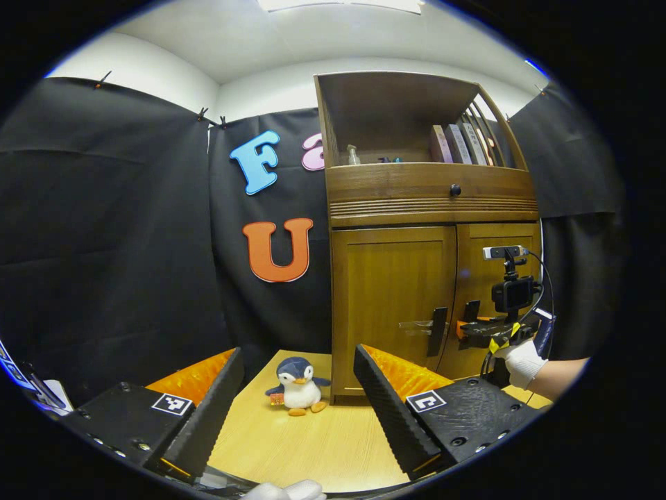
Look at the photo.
The distance separating the surface at (x=349, y=230) and the surface at (x=416, y=360) is roughly 394 mm.
From the viewpoint of this photo, the surface at (x=416, y=360) is 459 mm away.
Of the surface at (x=422, y=232) and the surface at (x=318, y=169), the one farther from the camera is the surface at (x=318, y=169).
In the comparison between the surface at (x=245, y=154) and the surface at (x=349, y=230), the closer to the camera is the surface at (x=349, y=230).
